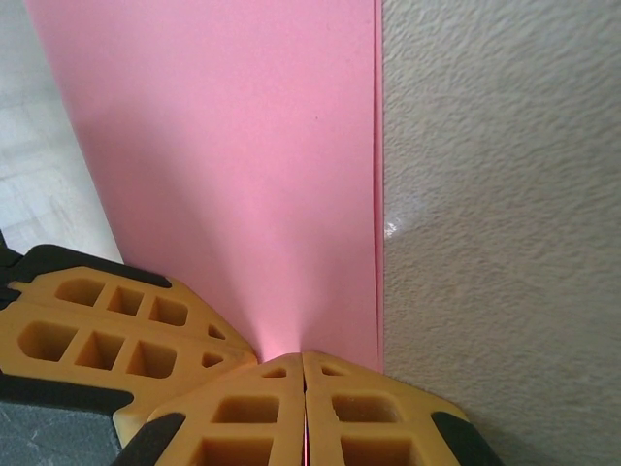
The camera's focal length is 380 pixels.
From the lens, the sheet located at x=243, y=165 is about 3.0 in away.
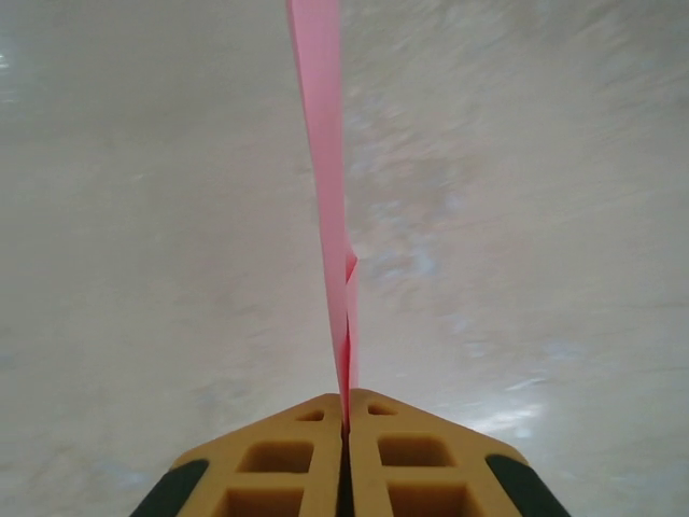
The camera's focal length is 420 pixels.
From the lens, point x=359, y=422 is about 3.0 in away.
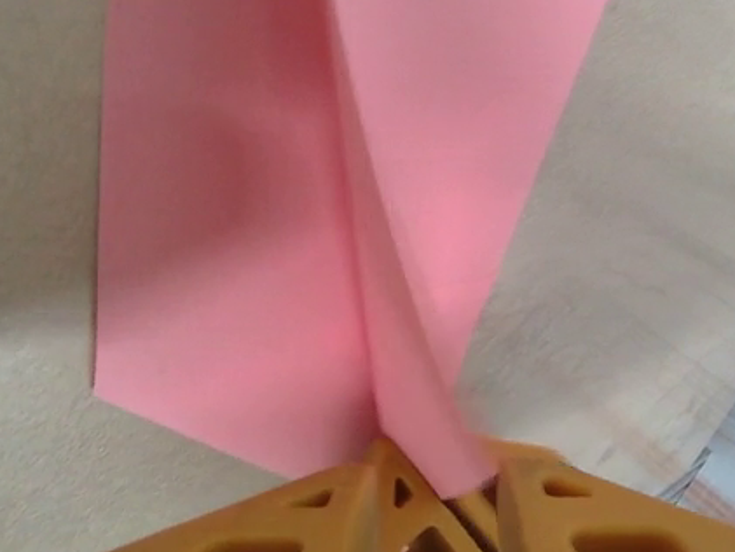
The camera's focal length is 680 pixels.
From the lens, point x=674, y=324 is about 12.5 in away.
